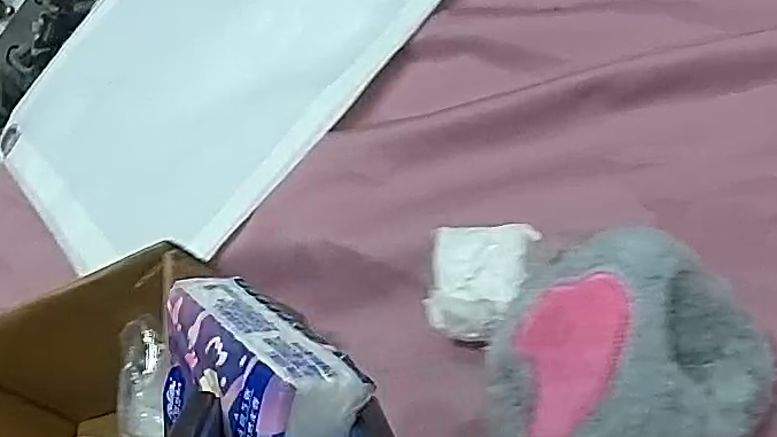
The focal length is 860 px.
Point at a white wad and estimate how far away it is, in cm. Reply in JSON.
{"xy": [474, 272], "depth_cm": 29.8}
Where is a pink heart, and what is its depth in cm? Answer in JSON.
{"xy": [606, 354], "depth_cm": 21.4}
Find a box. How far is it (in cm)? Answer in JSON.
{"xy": [21, 369], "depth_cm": 36.8}
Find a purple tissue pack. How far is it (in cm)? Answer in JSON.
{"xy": [273, 427], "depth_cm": 12.0}
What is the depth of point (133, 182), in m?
0.469
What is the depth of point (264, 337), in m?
0.137
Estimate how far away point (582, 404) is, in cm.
21.6
